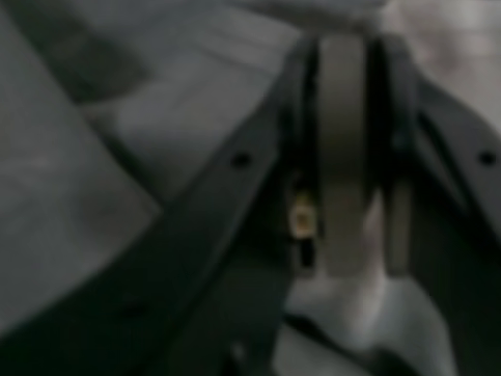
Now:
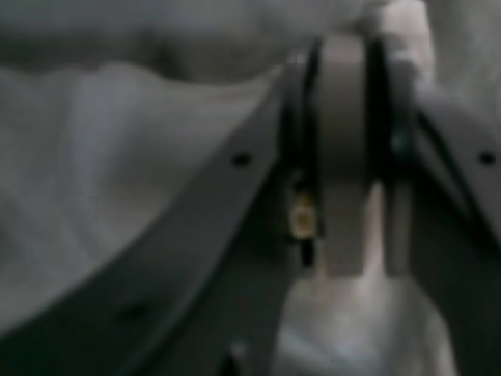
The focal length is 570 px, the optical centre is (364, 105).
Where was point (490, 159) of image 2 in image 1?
on the gripper
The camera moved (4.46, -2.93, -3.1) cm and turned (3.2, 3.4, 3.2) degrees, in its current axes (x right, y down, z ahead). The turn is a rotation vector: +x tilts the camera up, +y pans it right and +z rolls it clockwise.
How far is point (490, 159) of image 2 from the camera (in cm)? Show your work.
Same point in image 1: it moves with the camera, so can't triangulate
Depth by eye ≈ 8.4 cm
